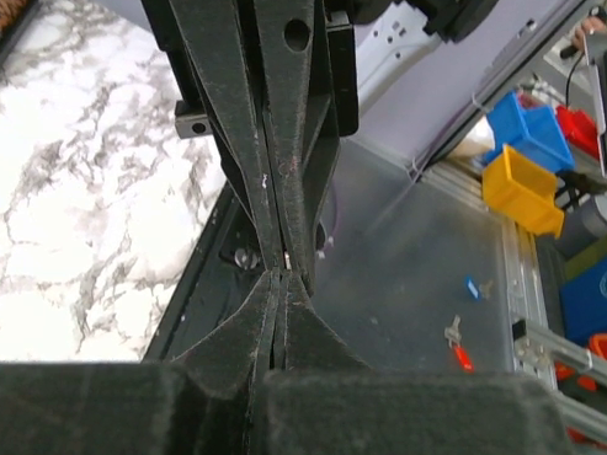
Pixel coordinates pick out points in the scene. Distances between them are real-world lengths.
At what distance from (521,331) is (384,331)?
0.886 feet

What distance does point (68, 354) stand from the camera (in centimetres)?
47.2

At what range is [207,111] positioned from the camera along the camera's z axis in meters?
0.185

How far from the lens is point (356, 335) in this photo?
64.8 centimetres

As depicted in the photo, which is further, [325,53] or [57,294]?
[57,294]

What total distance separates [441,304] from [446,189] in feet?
0.906

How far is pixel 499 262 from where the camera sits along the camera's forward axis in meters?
0.890

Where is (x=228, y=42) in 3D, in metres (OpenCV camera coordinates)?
(-0.023, -0.057, 0.146)

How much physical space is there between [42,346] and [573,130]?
134.6 cm

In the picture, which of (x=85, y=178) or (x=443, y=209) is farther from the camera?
(x=443, y=209)

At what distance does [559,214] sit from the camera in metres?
0.948

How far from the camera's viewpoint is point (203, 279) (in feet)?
1.932

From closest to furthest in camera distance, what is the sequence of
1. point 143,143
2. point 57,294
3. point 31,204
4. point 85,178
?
point 57,294 < point 31,204 < point 85,178 < point 143,143

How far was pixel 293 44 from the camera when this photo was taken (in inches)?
5.83

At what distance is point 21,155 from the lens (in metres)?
0.567

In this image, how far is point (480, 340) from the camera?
0.753 metres

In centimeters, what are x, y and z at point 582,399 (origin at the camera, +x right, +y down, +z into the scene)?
(46.3, 28.5, 79.5)

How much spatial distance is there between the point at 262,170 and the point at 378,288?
587 mm

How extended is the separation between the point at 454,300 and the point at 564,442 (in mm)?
786

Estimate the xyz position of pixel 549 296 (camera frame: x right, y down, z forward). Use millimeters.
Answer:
(1207, 340, 2354)

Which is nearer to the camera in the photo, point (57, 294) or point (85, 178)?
point (57, 294)

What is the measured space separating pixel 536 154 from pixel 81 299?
0.910 metres

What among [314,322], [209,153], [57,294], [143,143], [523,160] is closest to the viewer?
[314,322]
